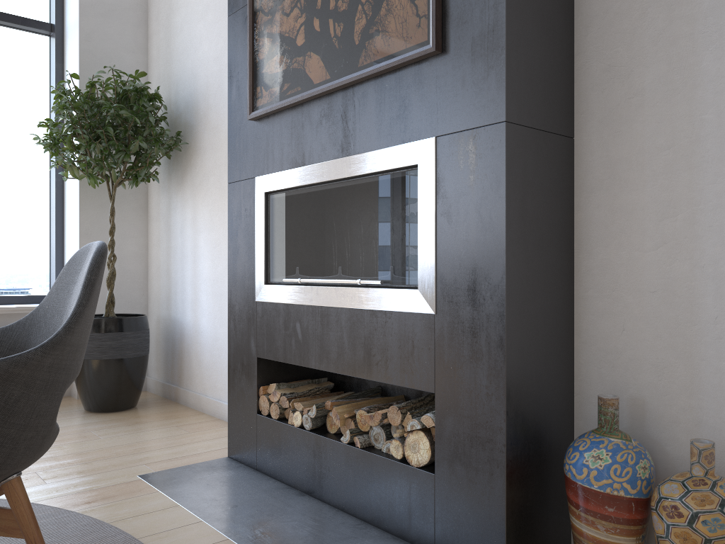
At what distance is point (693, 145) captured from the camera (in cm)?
157

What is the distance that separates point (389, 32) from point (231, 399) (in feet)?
5.46

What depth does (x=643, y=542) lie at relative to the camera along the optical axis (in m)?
1.54

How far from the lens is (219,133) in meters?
3.51

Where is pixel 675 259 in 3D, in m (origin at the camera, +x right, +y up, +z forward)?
(0.80, 0.03, 1.60)

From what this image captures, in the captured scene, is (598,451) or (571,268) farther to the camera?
(571,268)

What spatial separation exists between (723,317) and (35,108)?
4335 millimetres

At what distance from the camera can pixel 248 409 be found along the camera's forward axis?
8.61ft

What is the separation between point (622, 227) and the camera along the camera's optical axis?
5.61ft

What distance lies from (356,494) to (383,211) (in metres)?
0.94

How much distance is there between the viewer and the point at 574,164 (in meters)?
1.82

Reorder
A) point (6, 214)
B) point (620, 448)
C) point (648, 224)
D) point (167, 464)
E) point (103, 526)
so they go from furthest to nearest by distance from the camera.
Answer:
point (6, 214)
point (167, 464)
point (103, 526)
point (648, 224)
point (620, 448)

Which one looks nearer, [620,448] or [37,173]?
[620,448]

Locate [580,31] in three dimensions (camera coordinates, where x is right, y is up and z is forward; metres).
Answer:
(0.63, 0.69, 1.81)

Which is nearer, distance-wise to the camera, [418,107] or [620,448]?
[620,448]

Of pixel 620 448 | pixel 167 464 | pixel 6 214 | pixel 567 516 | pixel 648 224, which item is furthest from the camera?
pixel 6 214

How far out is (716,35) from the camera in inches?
60.1

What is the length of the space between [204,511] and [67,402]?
2.19 meters

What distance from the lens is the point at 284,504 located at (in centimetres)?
220

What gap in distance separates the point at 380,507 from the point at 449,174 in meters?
1.06

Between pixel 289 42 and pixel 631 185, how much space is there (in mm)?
1351

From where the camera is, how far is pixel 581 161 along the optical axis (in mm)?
1804

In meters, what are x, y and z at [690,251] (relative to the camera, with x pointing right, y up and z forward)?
(0.82, 0.05, 1.57)
